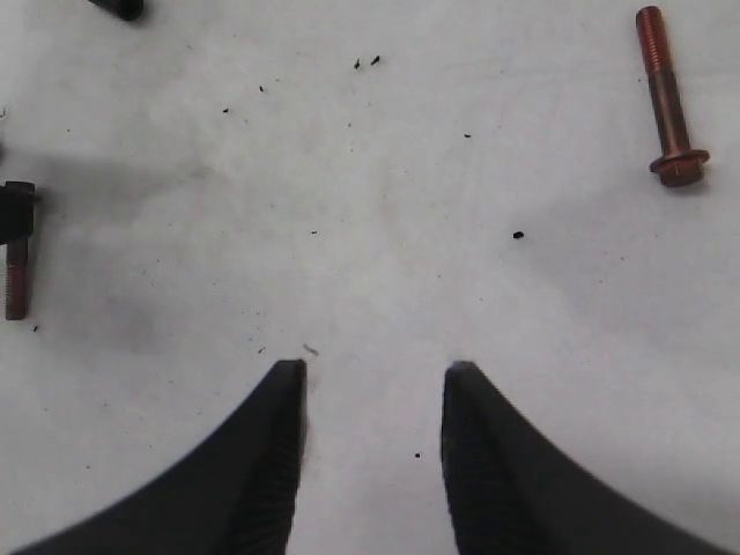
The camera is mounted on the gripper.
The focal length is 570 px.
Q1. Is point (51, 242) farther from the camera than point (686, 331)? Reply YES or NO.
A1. YES

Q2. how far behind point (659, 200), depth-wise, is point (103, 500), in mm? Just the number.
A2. 53

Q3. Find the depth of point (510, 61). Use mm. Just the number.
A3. 251

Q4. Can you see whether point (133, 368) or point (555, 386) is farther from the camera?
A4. point (133, 368)

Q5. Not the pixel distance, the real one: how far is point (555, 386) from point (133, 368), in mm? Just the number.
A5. 202

